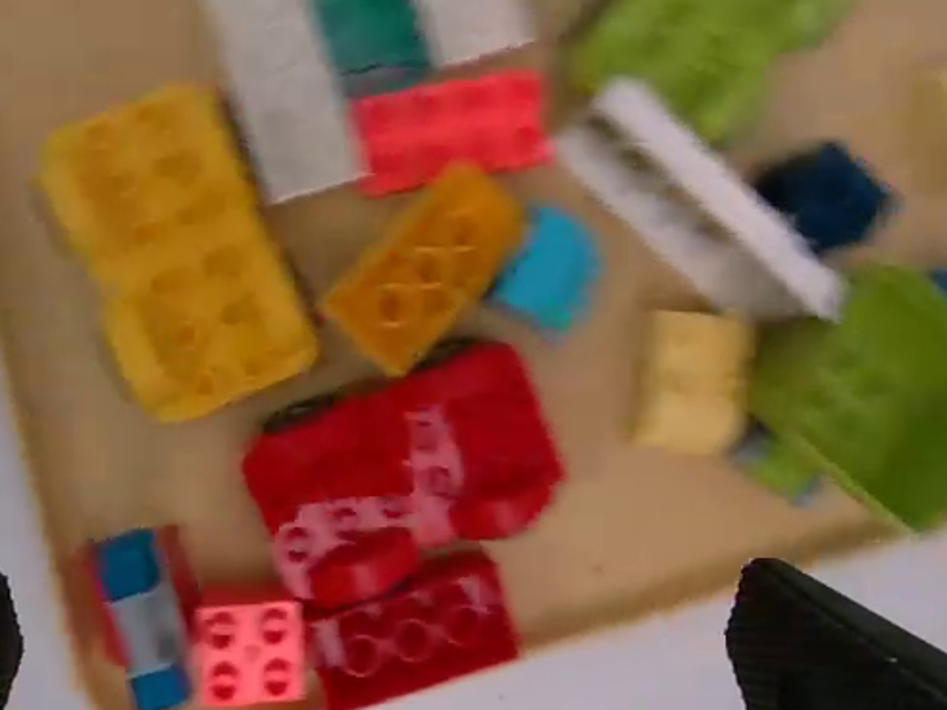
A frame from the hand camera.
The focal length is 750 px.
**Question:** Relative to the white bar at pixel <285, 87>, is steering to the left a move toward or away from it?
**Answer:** toward

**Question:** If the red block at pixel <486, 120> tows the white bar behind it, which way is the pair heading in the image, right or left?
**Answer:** right

